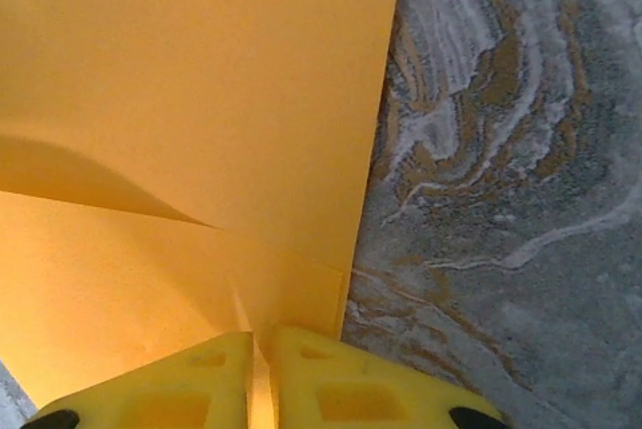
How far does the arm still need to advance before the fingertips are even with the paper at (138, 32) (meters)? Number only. 0.026
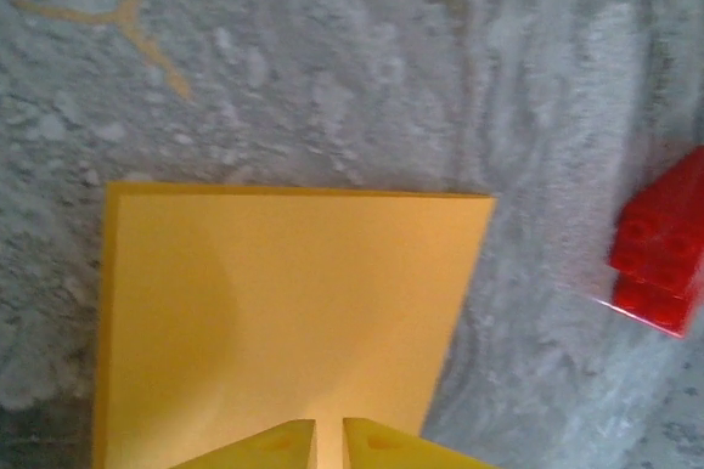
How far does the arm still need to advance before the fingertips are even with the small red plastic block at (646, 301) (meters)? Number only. 0.128
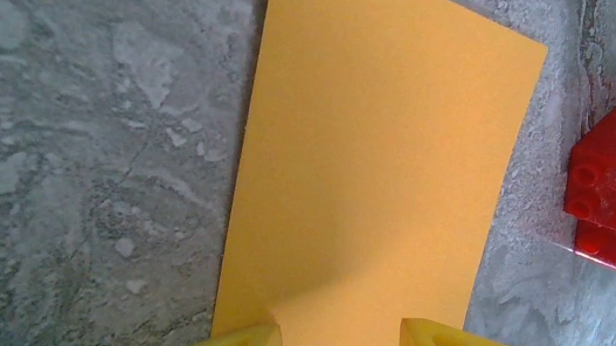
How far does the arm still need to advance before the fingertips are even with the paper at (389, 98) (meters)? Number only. 0.021
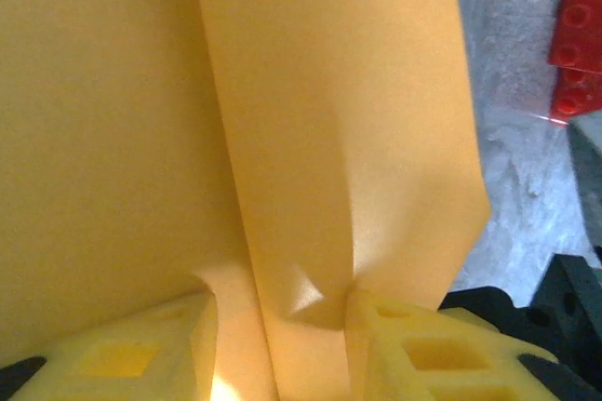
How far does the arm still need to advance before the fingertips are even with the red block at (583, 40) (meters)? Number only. 0.105
